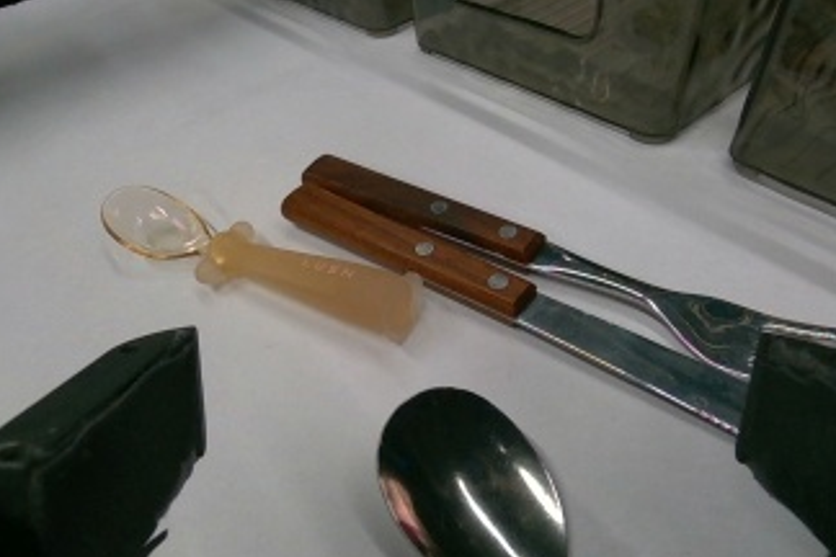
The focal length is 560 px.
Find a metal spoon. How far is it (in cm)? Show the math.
Position in the image: (463, 478)
Edges: (418, 550), (548, 478)
Size in pixels = sqrt((548 - 418)^2 + (550 - 478)^2) = 149 px
True size: about 3.3 cm
Depth = focal length * true size / size in pixels = 560 * 3.3 / 149 = 12.4 cm
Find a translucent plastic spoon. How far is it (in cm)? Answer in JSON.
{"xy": [370, 297], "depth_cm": 16.4}
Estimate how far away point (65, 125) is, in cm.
29.2
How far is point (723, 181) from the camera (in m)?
0.191
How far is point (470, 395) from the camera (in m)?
0.132
